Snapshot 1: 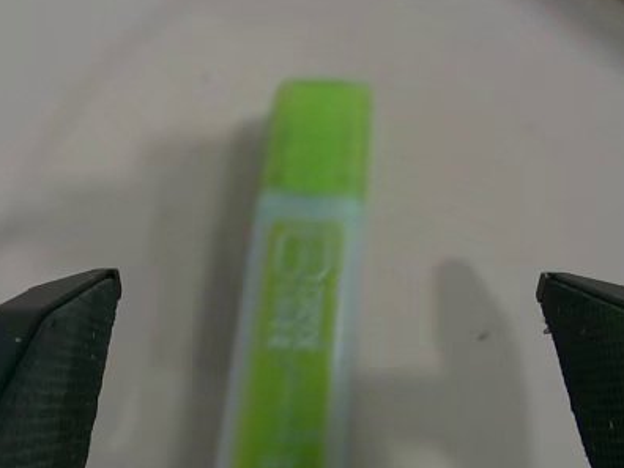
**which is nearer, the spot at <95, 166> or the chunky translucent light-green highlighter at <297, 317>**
chunky translucent light-green highlighter at <297, 317>

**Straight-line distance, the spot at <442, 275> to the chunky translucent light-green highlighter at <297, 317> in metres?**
0.039

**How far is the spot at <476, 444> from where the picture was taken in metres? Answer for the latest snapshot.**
0.120

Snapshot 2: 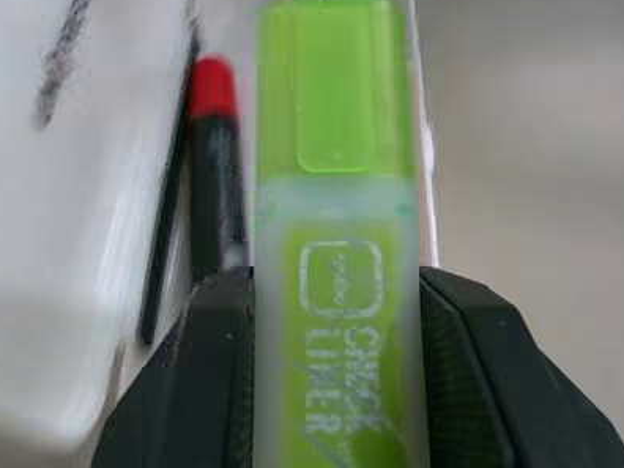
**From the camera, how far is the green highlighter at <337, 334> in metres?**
0.082

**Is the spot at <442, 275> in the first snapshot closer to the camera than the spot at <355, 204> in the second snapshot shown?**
Nope.

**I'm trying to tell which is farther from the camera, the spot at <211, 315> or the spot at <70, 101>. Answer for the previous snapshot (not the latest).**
spot at <70, 101>

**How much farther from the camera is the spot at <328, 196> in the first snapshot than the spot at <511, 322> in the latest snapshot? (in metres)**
0.050

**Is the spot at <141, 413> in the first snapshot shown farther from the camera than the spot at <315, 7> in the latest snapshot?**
Yep.

